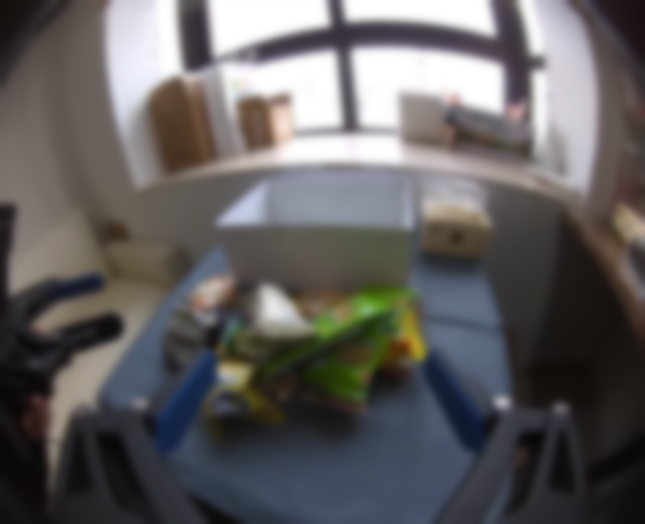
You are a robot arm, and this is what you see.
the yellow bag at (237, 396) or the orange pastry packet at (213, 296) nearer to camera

yellow bag

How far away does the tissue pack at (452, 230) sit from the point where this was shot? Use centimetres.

38.9

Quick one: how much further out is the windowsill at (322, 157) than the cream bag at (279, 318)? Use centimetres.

34.3

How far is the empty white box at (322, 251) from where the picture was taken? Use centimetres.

33.6

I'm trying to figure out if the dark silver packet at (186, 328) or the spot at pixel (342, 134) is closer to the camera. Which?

dark silver packet at (186, 328)

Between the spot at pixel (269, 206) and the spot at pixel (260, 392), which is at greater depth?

spot at pixel (269, 206)

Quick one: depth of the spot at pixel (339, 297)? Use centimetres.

31.8

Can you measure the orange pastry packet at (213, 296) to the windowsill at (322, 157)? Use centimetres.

43.0

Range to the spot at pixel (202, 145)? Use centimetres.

77.5

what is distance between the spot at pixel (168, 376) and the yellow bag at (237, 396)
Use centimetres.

16.0

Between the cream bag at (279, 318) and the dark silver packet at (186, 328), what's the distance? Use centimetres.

15.7

